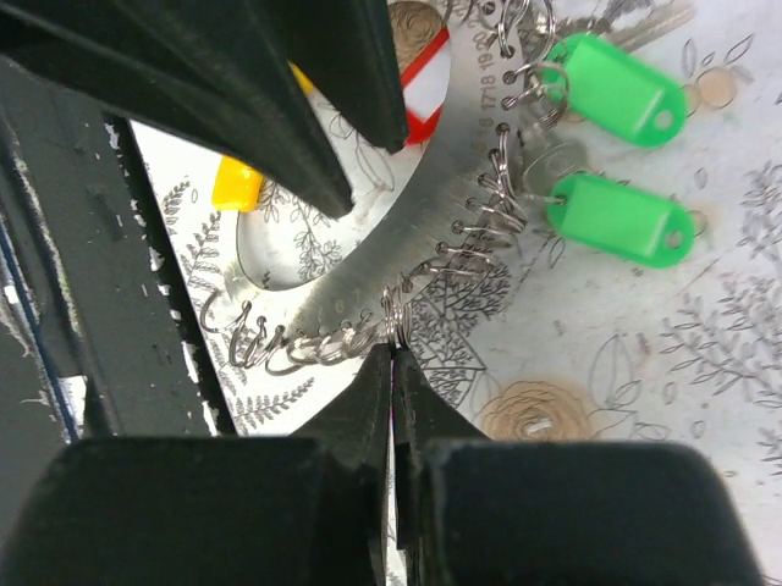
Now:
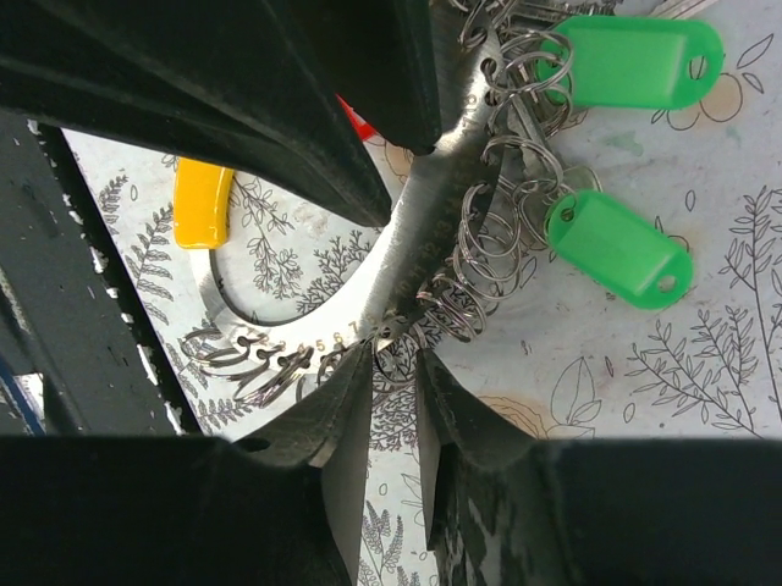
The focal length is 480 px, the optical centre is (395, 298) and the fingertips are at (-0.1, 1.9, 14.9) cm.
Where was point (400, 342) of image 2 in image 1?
[437, 327]
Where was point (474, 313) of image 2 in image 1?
[507, 295]
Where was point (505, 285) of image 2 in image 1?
[534, 266]
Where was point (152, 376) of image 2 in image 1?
[193, 374]
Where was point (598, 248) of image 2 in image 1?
[601, 220]
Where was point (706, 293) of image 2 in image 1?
[730, 265]
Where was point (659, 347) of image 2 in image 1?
[691, 321]
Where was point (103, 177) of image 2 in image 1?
[169, 184]
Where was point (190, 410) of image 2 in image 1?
[226, 410]
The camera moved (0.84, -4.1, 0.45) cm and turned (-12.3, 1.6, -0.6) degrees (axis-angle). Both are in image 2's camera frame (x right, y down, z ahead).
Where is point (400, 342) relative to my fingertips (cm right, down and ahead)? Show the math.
Same point in image 1: (437, 327)
Lens distortion: small
Corrected for the turn = (437, 327) rotated by (12.3, -1.6, 0.6) degrees = (424, 224)
Shift in y = 224 - 342 = -118 px
Pixels from centre = 224 - 298 = -74 px
Depth = (focal length × move down - pixels from centre × move ahead) / shift = (480 × (-4.1) - (-74) × 0.45) / (-118) = (-1968 - (-33.3)) / (-118) = -1934.7 / (-118) = 16.4 cm
Right of the camera = (x - centre x) × depth / focal length = (400 - 395) × 16.4 / 480 = 0.2 cm
Down from the camera = (y - centre y) × depth / focal length = (342 - 298) × 16.4 / 480 = 1.5 cm
From the fingertips = (right, down, depth) - fingertips = (0.2, 1.5, 16.4) - (-0.1, 1.9, 14.9) = (0.3, -0.4, 1.5) cm
Between the fingers? maybe
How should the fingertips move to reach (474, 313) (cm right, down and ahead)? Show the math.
Same point in image 1: (507, 295)
Lens distortion: small
Corrected for the turn = (507, 295) rotated by (12.3, -1.6, 0.6) degrees = (496, 192)
Shift in y = 192 - 313 = -121 px
Pixels from centre = 192 - 298 = -106 px
Depth = (focal length × move down - pixels from centre × move ahead) / shift = (480 × (-4.1) - (-106) × 0.45) / (-121) = (-1968 - (-47.7)) / (-121) = -1920.3 / (-121) = 15.9 cm
Right of the camera = (x - centre x) × depth / focal length = (474 - 395) × 15.9 / 480 = 2.6 cm
Down from the camera = (y - centre y) × depth / focal length = (313 - 298) × 15.9 / 480 = 0.5 cm
From the fingertips = (right, down, depth) - fingertips = (2.6, 0.5, 15.9) - (-0.1, 1.9, 14.9) = (2.7, -1.4, 1.0) cm
Between the fingers? no
